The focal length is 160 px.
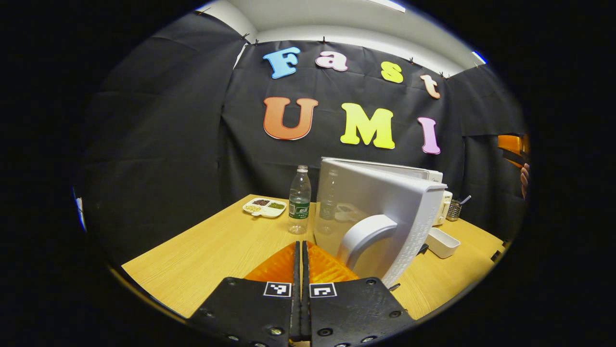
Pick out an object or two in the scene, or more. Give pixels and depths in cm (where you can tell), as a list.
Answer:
- wooden table [211,250]: 26.5 cm
- small wire holder [454,209]
- white rectangular tray [440,242]
- clear water bottle [299,200]
- open microwave door [380,202]: 13.7 cm
- microwave oven [428,173]: 35.9 cm

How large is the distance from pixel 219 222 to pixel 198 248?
6.24 inches

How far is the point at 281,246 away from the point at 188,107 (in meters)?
0.811

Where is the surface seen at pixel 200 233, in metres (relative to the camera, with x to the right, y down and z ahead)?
(-0.289, 0.178, 0.320)

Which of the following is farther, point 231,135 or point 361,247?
point 231,135

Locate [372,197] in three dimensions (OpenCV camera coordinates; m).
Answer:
(0.070, 0.026, 0.152)

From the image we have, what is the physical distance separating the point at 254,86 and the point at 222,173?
64.6cm

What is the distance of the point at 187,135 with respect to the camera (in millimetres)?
571

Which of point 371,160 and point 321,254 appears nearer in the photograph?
point 321,254

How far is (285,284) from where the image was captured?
0.065 m

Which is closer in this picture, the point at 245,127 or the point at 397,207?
the point at 397,207

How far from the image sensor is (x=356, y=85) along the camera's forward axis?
0.799m

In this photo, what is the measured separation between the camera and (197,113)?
1.934 ft

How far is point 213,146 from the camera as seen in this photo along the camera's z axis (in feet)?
2.397

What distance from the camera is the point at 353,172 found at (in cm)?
19.9

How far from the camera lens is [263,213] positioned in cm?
51.2

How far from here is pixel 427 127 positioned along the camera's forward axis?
29.68 inches

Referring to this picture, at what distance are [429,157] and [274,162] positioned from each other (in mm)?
988
